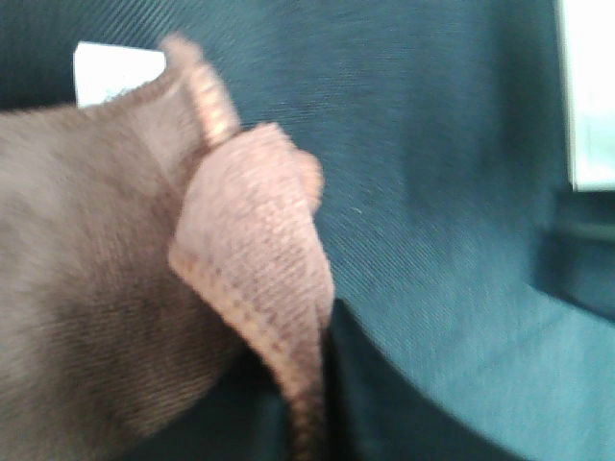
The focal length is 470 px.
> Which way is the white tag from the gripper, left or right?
left
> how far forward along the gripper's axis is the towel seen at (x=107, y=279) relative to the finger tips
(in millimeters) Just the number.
21
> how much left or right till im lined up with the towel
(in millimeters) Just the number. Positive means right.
-57
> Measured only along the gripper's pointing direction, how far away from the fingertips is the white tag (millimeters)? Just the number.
52
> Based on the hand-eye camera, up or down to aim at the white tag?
up
